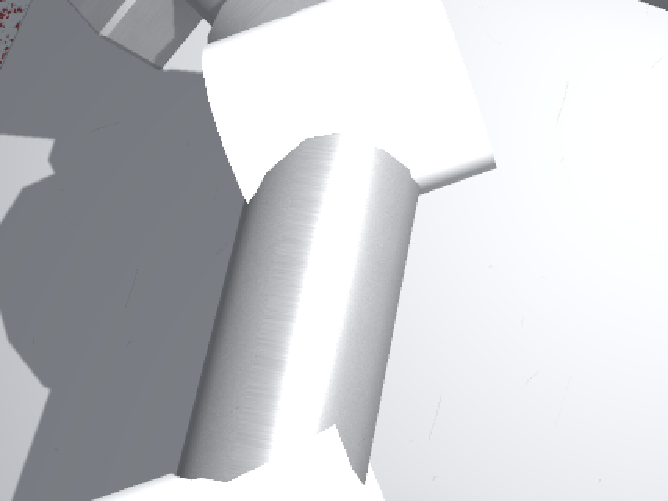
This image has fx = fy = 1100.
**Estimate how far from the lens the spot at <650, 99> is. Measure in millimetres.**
761 mm.

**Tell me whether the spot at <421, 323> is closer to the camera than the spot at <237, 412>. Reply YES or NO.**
NO.

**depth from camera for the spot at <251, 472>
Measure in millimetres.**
438 mm.

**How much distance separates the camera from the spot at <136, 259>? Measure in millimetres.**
812 mm.

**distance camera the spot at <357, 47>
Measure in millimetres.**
483 mm.

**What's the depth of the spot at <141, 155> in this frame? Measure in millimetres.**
819 mm.

